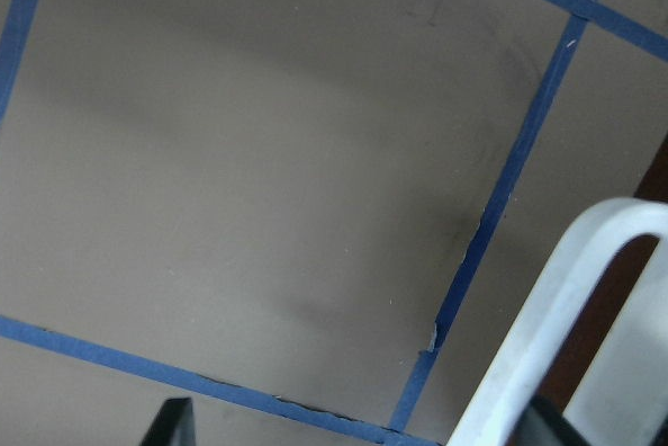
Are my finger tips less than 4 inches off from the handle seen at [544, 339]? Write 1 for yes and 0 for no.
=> 1
